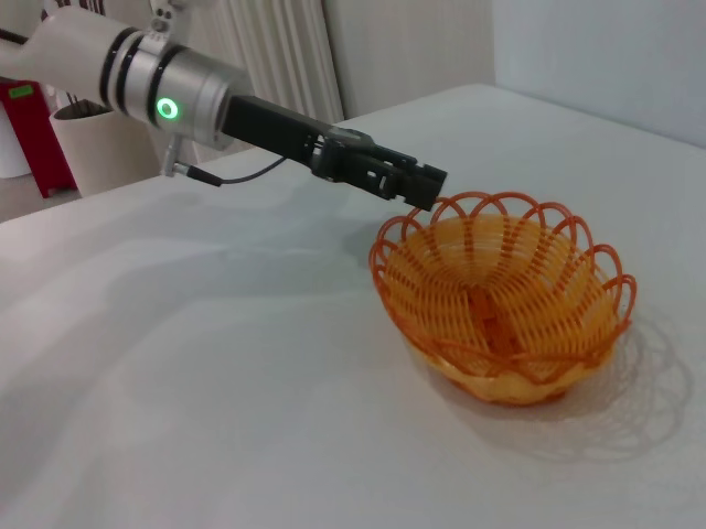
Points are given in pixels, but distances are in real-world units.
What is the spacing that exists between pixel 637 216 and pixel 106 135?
180.7 centimetres

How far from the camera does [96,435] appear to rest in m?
0.360

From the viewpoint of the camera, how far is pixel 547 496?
10.69 inches

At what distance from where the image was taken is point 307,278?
1.533ft

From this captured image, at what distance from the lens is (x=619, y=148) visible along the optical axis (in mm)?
565

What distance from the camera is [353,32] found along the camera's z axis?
1796 mm

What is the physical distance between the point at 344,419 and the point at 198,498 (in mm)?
77

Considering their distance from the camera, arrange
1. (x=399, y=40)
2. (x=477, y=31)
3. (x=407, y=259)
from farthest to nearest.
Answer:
(x=399, y=40), (x=477, y=31), (x=407, y=259)

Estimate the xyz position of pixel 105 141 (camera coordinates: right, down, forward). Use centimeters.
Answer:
(-74.4, -36.4, 197.3)

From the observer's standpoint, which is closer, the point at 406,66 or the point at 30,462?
the point at 30,462

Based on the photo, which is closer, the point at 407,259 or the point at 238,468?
the point at 238,468

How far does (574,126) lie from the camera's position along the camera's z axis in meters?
0.628

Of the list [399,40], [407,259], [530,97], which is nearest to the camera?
[407,259]

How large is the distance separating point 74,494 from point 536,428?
0.724 ft

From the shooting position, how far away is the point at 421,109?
766 mm

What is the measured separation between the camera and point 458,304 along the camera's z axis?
39.1 cm

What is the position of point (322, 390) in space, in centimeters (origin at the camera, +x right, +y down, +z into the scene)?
(-2.0, 6.7, 35.7)

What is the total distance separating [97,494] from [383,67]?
149.2 cm

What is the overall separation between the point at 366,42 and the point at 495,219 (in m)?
1.421

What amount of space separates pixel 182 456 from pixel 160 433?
26mm

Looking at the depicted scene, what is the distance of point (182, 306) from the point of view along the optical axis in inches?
18.31

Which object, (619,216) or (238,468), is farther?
(619,216)

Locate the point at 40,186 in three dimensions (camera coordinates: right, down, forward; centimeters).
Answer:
(-128.7, -31.8, 272.1)
